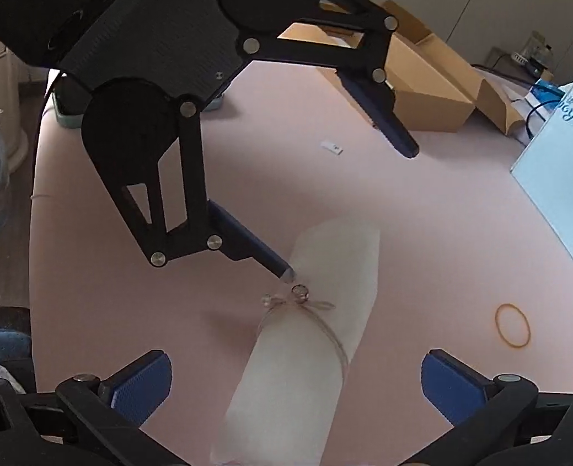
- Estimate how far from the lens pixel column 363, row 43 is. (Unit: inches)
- 7.2in
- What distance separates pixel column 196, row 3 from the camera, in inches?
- 6.1in
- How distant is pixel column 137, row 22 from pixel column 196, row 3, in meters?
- 0.026m
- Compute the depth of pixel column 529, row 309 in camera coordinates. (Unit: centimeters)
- 31.9cm
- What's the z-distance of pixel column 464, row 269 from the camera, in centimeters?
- 32.2cm
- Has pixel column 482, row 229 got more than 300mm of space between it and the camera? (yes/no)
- yes
